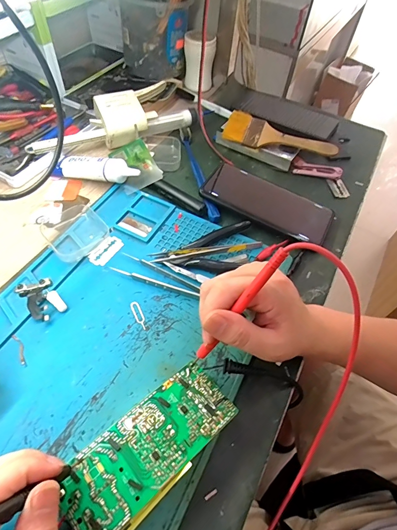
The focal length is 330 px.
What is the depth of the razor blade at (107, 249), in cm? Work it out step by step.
Opposite edges: (118, 237), (92, 264)
True size across the view ≈ 4.2 cm
Size in the image = √((118 - 92)² + (264 - 237)²) = 37 px
Depth = focal length · true size / size in the image = 330 · 4.2 / 37 = 37.5 cm
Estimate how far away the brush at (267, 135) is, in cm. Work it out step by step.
Opposite edges: (227, 120), (335, 156)
True size across the view ≈ 16.8 cm
Size in the image = √((335 - 227)² + (156 - 120)²) = 114 px
Depth = focal length · true size / size in the image = 330 · 16.8 / 114 = 48.6 cm
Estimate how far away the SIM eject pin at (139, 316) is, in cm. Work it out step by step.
Opposite edges: (132, 301), (145, 330)
True size across the view ≈ 3.1 cm
Size in the image = √((145 - 132)² + (330 - 301)²) = 32 px
Depth = focal length · true size / size in the image = 330 · 3.1 / 32 = 32.0 cm
